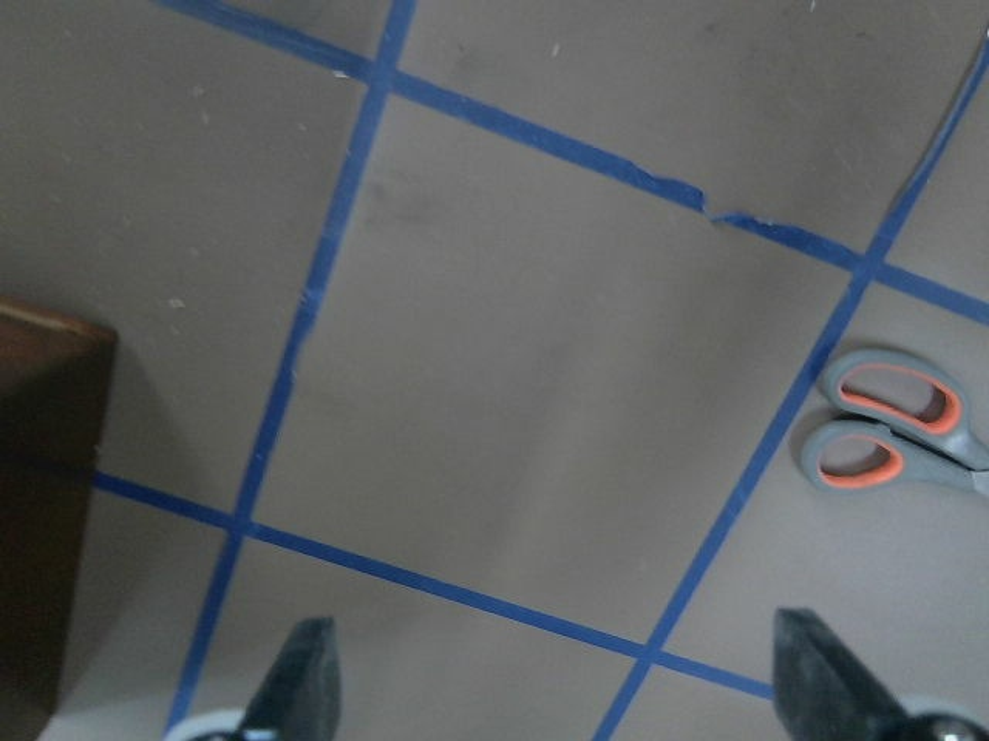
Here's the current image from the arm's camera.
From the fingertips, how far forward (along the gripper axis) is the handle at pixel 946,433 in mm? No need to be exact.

approx. 195 mm

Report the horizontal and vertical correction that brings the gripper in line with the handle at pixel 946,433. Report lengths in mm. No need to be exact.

right 207 mm, up 8 mm

